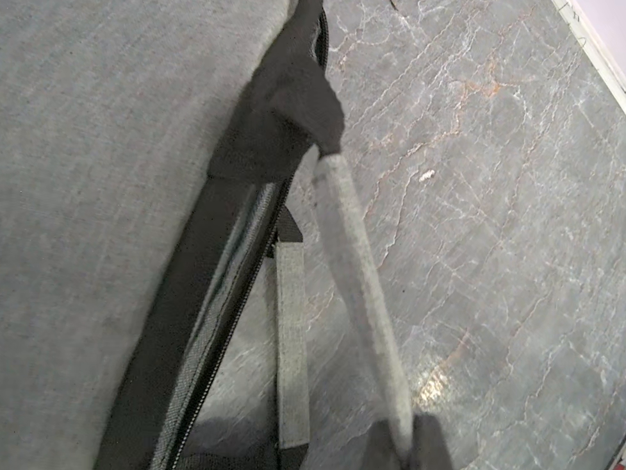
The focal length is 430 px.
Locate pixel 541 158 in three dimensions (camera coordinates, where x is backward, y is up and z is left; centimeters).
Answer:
(-30.6, 5.6, -17.9)

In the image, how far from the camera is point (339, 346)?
0.265m

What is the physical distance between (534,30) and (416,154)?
15.5 centimetres

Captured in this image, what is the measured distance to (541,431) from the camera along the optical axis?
28.5 cm

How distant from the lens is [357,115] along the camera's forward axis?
282 millimetres

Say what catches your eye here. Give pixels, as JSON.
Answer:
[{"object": "grey handle", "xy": [359, 287]}]

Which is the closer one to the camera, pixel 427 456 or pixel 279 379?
pixel 427 456

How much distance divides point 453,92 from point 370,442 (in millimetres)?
267

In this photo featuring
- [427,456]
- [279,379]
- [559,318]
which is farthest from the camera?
[559,318]

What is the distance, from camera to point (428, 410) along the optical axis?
271 millimetres

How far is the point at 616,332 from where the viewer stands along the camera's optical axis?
0.304 meters

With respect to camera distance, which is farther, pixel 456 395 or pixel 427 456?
pixel 456 395

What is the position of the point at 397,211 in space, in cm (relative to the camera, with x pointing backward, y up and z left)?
(-28.0, 1.5, -5.8)

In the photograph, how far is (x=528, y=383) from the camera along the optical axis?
0.286 meters

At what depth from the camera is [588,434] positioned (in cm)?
29.2

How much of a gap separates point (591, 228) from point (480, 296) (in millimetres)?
116

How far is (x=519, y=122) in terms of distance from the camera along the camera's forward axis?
306 mm
